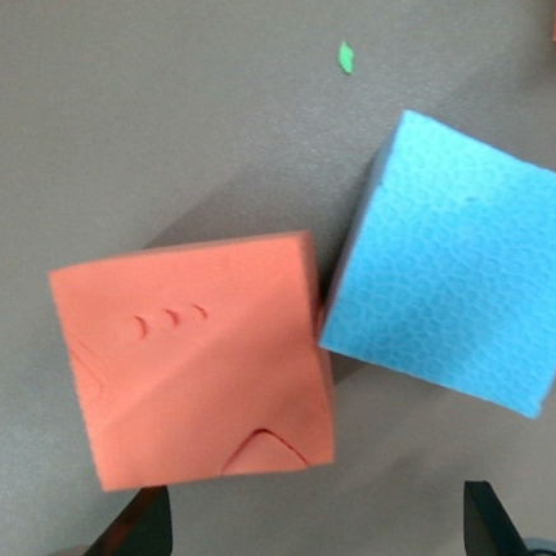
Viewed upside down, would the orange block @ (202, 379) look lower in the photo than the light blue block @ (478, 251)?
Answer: no
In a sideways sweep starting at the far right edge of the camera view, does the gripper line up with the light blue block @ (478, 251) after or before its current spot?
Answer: before
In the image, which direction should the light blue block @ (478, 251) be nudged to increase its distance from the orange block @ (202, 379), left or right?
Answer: right
